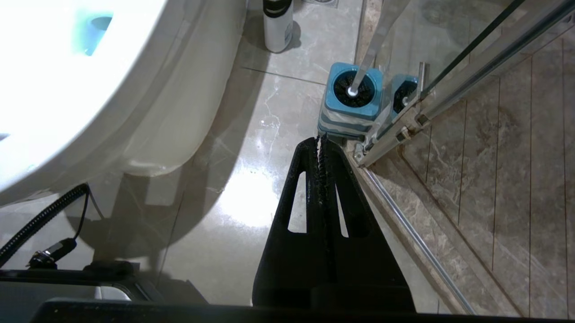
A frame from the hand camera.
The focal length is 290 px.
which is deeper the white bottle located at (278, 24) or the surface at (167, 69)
the white bottle located at (278, 24)
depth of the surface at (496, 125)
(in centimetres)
roughly 71.2 centimetres
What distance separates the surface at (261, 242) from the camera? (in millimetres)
roughly 645 millimetres
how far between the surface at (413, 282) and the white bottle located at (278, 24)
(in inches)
roughly 25.4 inches
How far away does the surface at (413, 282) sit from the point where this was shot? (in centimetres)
roughly 62.9 centimetres
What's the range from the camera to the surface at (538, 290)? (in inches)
roughly 24.2 inches
